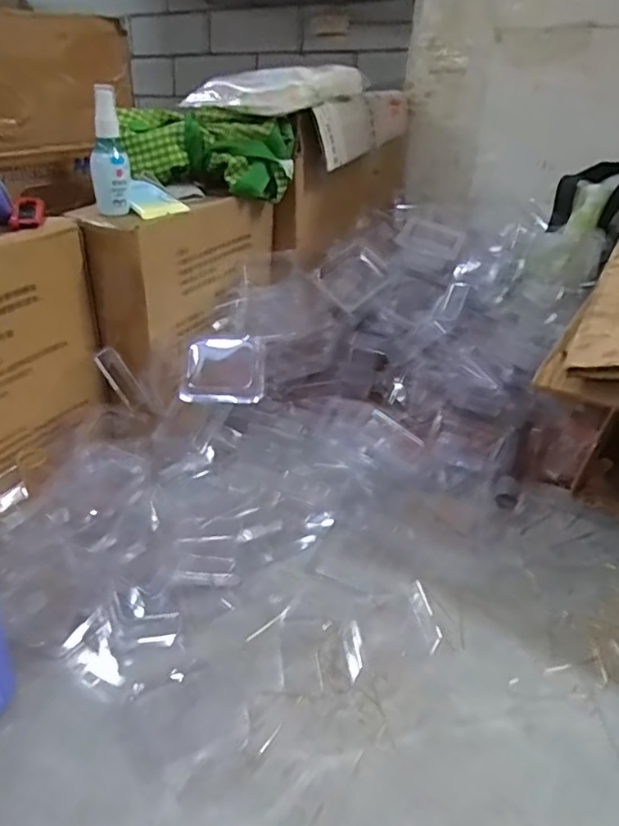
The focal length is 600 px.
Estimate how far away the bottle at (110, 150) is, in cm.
61.4
